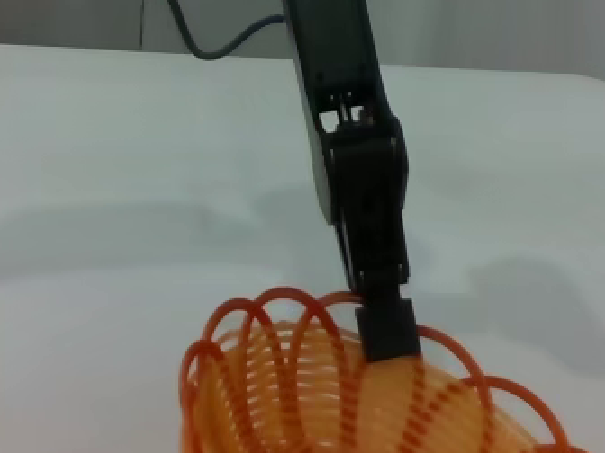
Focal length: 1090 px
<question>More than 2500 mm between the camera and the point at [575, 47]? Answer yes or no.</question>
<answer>no</answer>
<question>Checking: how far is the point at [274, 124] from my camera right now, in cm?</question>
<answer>70.4 cm</answer>
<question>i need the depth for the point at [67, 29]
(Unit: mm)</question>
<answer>1857 mm</answer>
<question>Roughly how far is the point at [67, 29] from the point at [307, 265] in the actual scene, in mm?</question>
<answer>1414 mm</answer>
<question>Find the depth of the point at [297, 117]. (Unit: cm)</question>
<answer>71.8 cm</answer>
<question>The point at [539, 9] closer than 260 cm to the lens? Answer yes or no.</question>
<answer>yes</answer>
